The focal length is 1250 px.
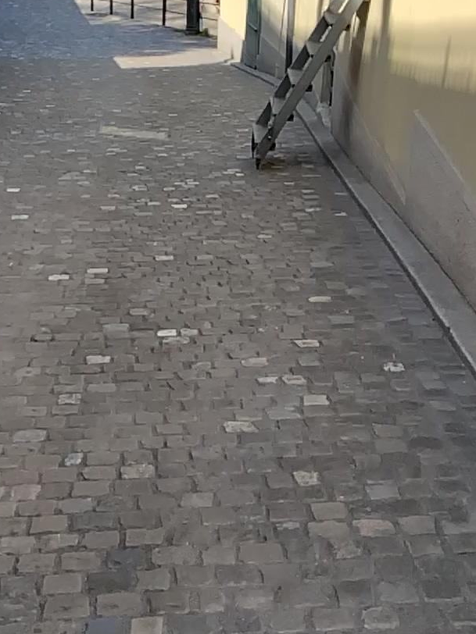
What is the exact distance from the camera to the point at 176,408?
394 cm

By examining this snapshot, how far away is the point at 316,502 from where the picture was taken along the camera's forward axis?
129 inches

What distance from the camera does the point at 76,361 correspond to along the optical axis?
438cm

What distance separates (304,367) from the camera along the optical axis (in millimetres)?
4322

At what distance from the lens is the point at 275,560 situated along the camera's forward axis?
2955 mm
